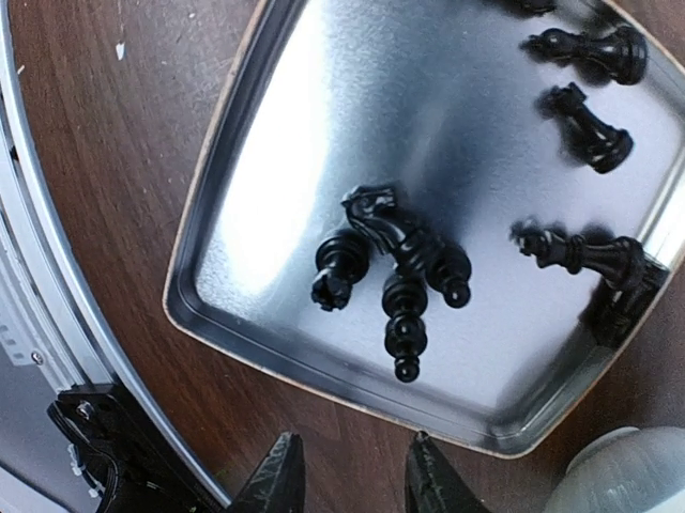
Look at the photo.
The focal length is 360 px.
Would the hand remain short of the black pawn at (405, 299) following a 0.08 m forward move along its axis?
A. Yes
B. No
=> B
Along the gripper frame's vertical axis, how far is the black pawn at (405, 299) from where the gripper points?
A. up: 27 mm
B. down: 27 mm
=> A
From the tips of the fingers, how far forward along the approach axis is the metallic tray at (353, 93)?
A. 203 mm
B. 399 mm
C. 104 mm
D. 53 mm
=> D
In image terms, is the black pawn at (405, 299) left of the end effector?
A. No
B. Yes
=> A
